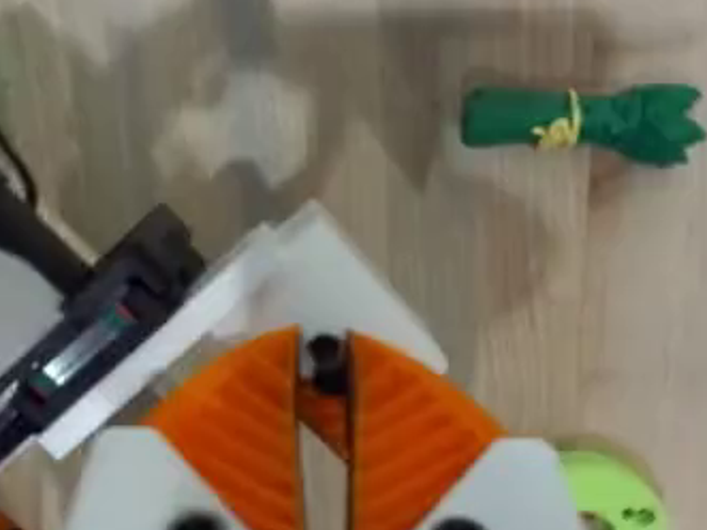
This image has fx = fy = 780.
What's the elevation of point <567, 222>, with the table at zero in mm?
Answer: 0
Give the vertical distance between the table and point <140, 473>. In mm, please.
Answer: 268
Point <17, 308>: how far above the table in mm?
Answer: 203
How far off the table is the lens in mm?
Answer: 363
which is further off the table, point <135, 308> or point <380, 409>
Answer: point <380, 409>
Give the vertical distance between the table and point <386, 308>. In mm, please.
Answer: 177
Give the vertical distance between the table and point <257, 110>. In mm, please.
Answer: 0
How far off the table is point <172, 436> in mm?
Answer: 258
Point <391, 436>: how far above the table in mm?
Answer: 253
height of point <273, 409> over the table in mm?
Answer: 248
